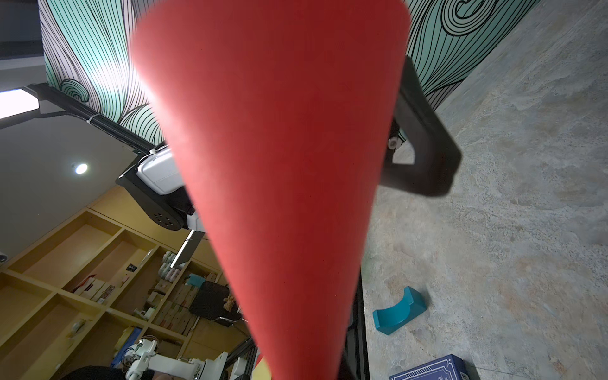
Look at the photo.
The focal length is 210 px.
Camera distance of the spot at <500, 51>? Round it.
41 centimetres
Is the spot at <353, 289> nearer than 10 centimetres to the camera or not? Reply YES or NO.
YES
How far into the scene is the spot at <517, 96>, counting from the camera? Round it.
33 centimetres
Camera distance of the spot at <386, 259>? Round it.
40 centimetres
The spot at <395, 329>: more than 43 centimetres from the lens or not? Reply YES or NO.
NO
